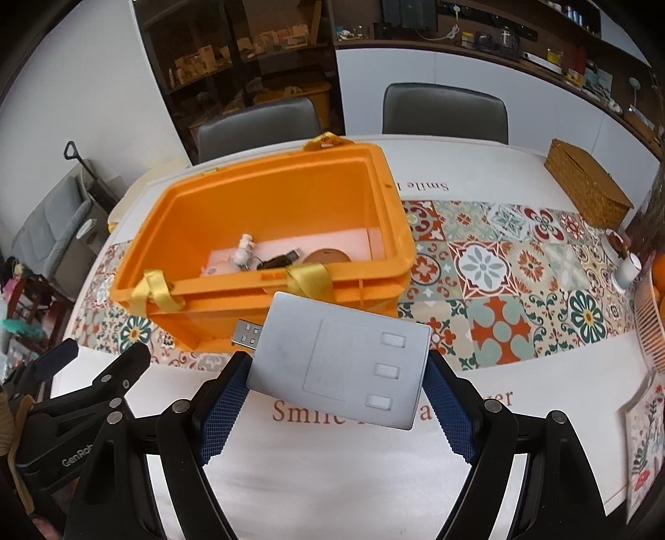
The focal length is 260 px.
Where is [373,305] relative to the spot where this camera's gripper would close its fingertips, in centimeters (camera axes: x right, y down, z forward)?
(2.7, -2.2, 6.4)

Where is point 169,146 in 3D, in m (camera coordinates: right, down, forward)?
(-1.127, -0.947, 1.262)

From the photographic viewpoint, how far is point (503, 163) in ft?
1.57

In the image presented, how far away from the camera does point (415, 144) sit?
540 millimetres

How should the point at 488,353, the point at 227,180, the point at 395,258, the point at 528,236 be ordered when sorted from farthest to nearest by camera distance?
1. the point at 528,236
2. the point at 227,180
3. the point at 488,353
4. the point at 395,258

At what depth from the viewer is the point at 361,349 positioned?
0.11m

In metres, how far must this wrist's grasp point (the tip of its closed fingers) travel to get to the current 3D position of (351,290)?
0.07

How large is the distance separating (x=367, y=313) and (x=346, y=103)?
105.8cm

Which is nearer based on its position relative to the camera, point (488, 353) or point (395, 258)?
point (395, 258)

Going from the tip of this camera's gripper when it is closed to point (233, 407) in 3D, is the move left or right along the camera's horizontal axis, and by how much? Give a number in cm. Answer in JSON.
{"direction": "left", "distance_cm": 4.3}

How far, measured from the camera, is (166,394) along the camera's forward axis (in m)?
0.27

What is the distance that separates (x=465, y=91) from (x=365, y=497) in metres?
0.88

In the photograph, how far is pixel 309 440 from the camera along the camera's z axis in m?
0.23

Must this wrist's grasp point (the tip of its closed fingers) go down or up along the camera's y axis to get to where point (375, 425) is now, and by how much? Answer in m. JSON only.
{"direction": "down", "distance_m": 0.108}

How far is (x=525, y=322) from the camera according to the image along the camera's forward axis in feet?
0.89

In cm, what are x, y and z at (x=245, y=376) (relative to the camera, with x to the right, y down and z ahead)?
(-4.0, 4.0, 10.3)

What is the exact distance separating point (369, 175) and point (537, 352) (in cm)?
29.9

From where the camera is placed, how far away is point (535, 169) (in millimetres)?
467

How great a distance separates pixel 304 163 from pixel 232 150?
0.50 m

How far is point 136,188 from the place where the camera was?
1.24 meters

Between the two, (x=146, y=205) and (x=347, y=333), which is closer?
(x=347, y=333)

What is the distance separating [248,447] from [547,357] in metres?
0.38

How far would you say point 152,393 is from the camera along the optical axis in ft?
0.89

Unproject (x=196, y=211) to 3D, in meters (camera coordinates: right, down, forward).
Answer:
(-0.198, -0.106, 0.314)

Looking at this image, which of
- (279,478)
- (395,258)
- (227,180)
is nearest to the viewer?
(395,258)

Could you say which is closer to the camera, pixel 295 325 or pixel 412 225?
pixel 295 325

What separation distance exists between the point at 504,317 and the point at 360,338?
269mm
